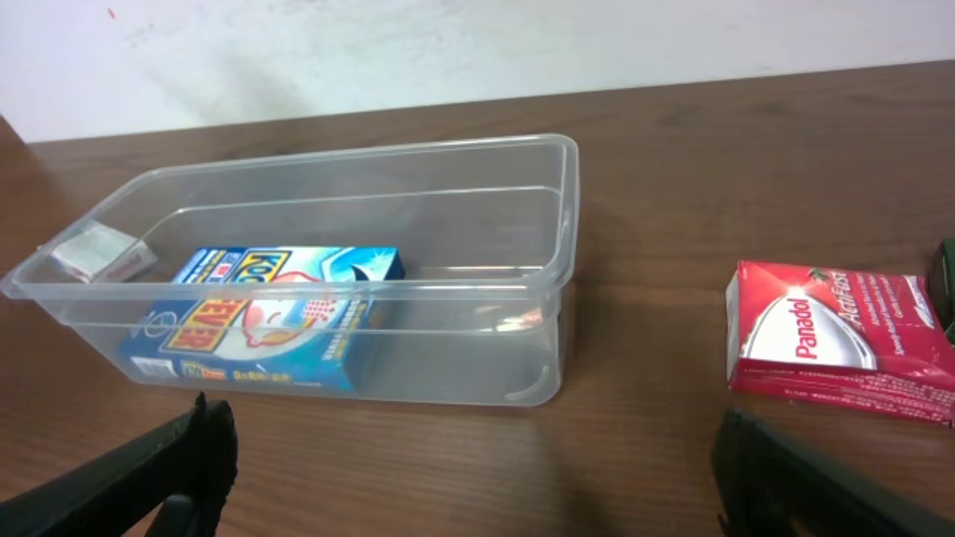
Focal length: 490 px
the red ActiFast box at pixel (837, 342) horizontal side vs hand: right
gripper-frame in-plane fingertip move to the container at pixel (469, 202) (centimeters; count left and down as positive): +0.4, +2.2
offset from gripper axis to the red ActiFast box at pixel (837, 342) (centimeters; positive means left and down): -16.5, +5.1
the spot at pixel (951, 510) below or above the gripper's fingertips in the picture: below
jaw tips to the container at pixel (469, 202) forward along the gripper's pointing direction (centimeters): 23.4
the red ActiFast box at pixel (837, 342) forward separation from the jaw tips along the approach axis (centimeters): 11.4
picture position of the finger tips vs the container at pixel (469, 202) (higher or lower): lower
